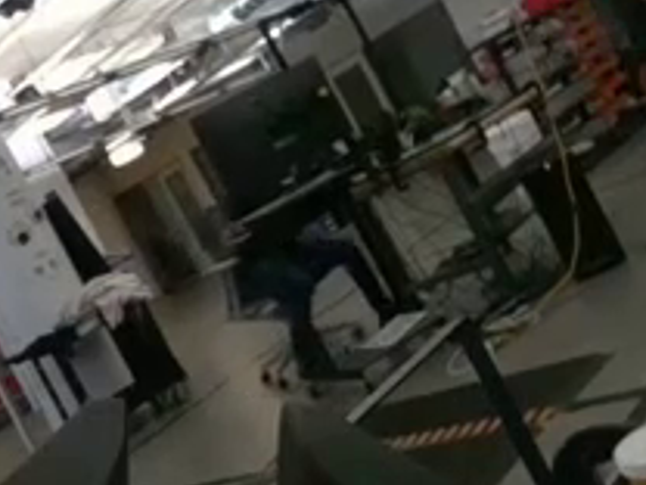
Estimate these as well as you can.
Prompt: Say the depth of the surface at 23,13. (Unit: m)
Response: Roughly 4.56 m from the viewpoint.

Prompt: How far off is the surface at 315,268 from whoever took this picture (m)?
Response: Close to 3.93 m.

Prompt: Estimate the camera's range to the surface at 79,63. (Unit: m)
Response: Maybe 4.87 m.

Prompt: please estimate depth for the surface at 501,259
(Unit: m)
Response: 4.30 m, roughly.

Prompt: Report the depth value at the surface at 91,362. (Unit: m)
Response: It's about 4.66 m away.

